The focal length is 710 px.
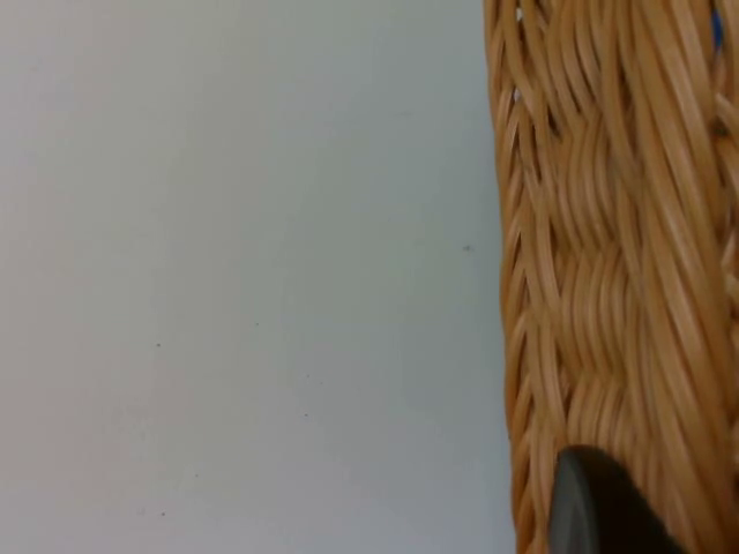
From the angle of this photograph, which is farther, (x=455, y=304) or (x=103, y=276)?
(x=455, y=304)

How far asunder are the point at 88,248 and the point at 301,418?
10.3cm

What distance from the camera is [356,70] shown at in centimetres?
32.8

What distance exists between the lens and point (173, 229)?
27.2 cm

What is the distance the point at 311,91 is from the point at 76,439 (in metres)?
0.172

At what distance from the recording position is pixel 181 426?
0.856 feet

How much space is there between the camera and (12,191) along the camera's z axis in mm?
246

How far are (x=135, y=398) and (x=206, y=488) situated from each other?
0.138 ft

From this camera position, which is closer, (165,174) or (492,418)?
(165,174)

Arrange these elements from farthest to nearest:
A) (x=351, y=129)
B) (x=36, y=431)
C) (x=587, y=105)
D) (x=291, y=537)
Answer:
1. (x=351, y=129)
2. (x=291, y=537)
3. (x=36, y=431)
4. (x=587, y=105)

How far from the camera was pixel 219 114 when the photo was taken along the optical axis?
0.951 feet

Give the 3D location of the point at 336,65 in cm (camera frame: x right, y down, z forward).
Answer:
(-1.7, -10.2, 32.3)

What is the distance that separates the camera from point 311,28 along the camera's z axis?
31.9 centimetres

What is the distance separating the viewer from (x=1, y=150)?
24.6 cm

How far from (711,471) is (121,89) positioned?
0.242 meters

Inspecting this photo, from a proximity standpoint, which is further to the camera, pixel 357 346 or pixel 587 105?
pixel 357 346

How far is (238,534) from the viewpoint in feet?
0.869

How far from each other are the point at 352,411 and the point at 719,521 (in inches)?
7.91

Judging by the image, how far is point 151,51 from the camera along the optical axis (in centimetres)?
28.0

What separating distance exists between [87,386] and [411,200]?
163 millimetres

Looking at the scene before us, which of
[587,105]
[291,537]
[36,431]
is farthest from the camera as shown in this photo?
[291,537]

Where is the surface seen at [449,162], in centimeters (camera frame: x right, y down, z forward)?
(3.7, -6.3, 34.7)

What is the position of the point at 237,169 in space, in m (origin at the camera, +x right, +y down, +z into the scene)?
(-0.056, -0.049, 0.289)
